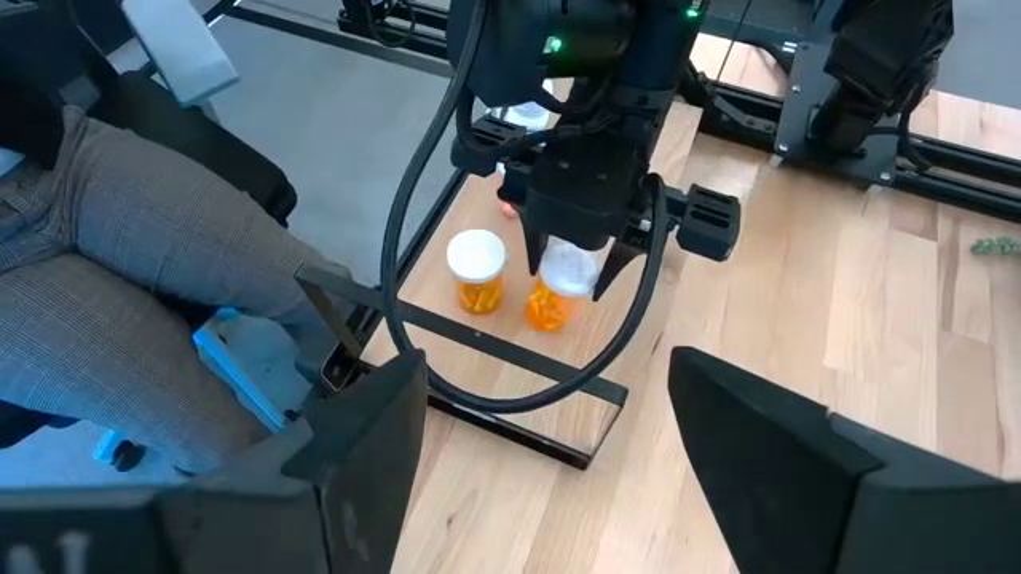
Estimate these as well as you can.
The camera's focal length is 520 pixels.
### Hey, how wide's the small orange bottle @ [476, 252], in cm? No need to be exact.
Approximately 4 cm.

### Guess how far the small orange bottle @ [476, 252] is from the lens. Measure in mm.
I'd say 391 mm.

